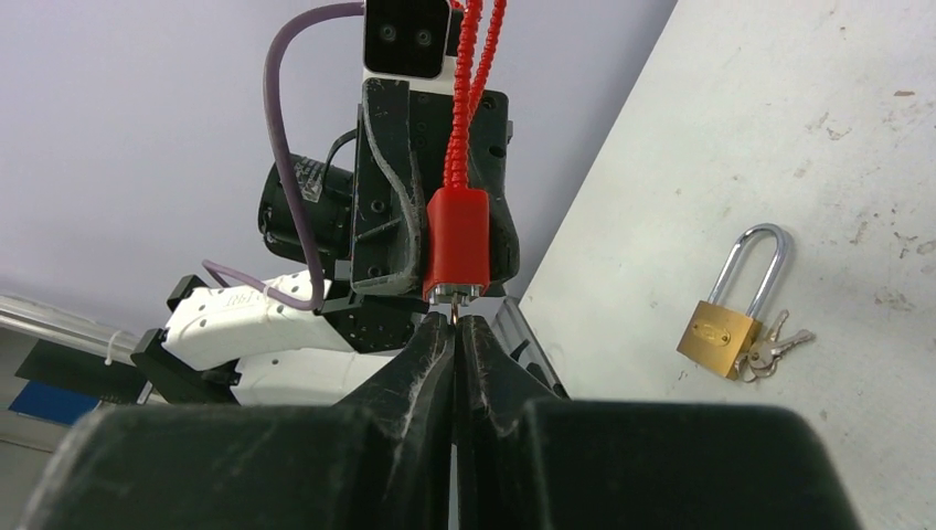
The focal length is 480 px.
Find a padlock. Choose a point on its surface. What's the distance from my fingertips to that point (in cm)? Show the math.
Where the fingertips would meet: pixel (454, 323), depth ≈ 14.9 cm
Padlock: pixel (723, 331), depth ≈ 34.6 cm
Forward = object depth − fingertip depth = 34.6 − 14.9 = 19.7 cm
Right of the fingertips ≈ 19.1 cm
Down from the fingertips ≈ 3.1 cm
Total distance = √(forward² + right² + down²) = √(19.7² + 19.1² + 3.1²) = 27.6 cm
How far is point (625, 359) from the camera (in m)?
0.461
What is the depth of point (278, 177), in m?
0.291
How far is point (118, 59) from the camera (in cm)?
61.1
